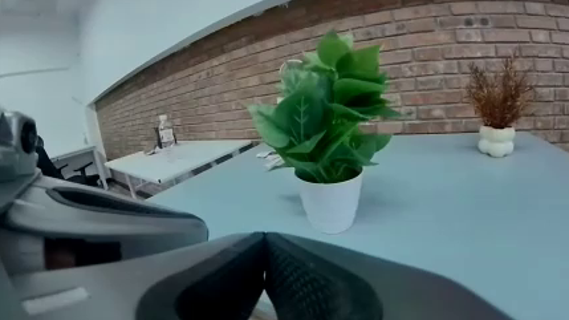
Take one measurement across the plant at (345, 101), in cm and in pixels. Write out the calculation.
True size ≈ 16.8 cm
Edges: (274, 151), (384, 75)
Size in the image = √((384 − 274)² + (151 − 75)²) = 134 px
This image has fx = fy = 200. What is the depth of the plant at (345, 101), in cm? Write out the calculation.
Distance from the camera = focal length × true size ÷ size in the image = 200 × 16.8 ÷ 134 = 25.1 cm
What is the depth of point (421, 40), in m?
0.600
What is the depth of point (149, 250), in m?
0.082
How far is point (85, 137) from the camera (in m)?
2.663
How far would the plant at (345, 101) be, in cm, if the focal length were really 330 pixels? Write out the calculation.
Distance from the camera = focal length × true size ÷ size in the image = 330 × 16.8 ÷ 134 = 41.4 cm
